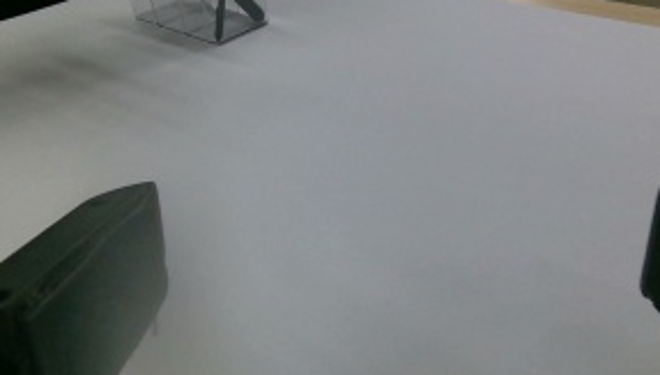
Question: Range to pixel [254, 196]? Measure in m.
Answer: about 0.25 metres

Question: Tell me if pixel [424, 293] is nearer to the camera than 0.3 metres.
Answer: yes

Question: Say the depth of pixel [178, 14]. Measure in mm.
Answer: about 412 millimetres

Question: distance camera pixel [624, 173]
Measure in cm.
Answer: about 23 centimetres

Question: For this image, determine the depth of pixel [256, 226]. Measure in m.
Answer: about 0.23 metres

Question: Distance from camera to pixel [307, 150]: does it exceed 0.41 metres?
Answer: no

